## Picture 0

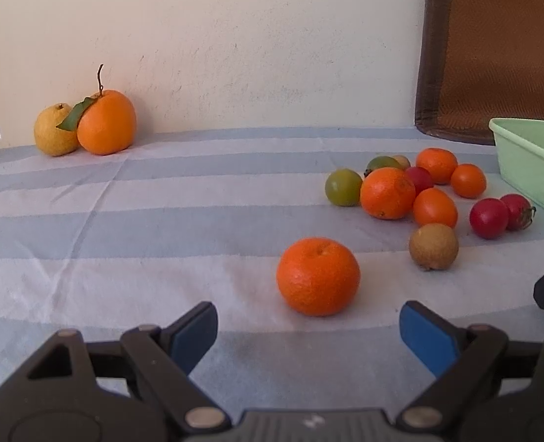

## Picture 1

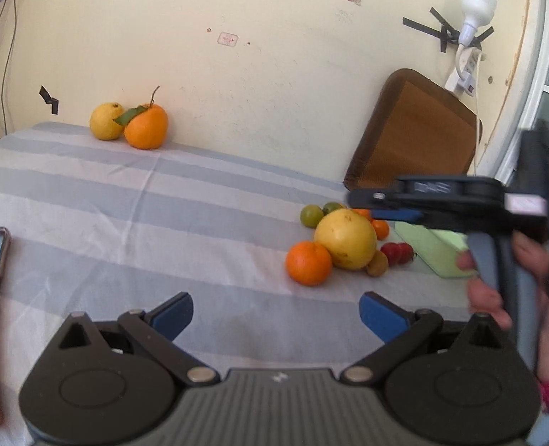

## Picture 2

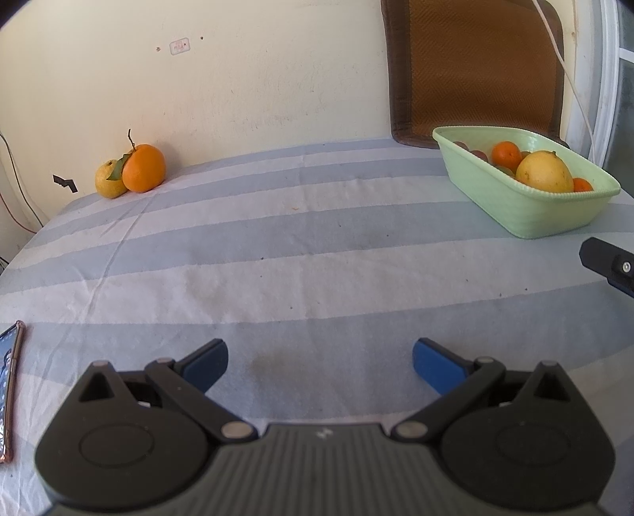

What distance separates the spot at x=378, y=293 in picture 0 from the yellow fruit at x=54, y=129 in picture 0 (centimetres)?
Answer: Approximately 42 centimeters
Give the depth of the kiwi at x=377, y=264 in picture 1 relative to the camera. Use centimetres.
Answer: Approximately 27 centimeters
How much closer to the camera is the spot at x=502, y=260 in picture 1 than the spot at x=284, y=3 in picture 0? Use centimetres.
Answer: 28 centimeters
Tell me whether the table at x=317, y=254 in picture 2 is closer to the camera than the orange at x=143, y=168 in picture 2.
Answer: Yes
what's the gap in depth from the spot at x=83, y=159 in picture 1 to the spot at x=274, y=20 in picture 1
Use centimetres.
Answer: Approximately 9 centimeters
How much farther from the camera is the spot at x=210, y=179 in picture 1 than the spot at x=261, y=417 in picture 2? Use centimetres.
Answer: 23 centimeters
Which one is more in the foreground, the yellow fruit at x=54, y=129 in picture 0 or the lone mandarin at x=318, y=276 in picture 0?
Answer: The lone mandarin
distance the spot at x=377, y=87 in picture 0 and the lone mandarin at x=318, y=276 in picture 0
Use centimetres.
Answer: Approximately 40 centimeters
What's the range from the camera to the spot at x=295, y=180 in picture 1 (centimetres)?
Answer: Approximately 48 centimeters
